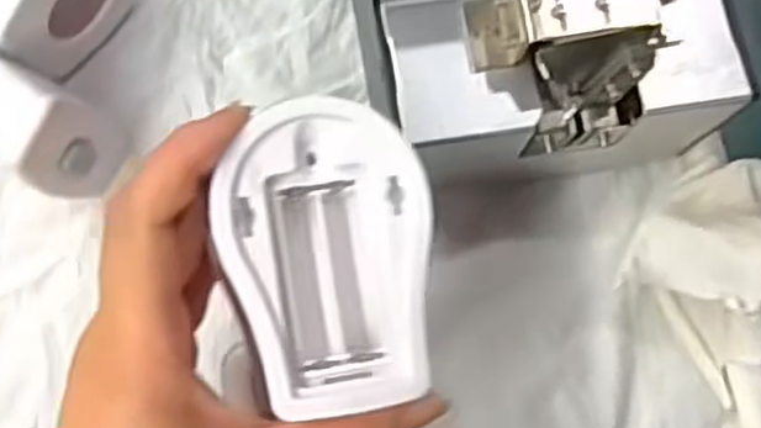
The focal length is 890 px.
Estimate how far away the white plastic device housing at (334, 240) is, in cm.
26.1
